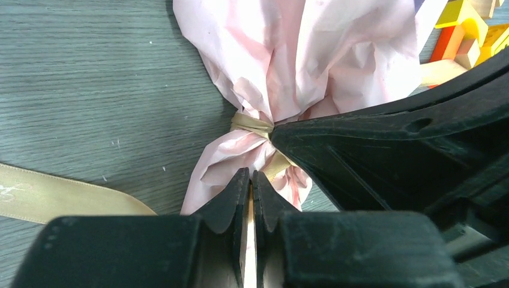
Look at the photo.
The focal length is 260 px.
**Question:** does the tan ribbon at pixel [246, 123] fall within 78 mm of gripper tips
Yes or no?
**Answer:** yes

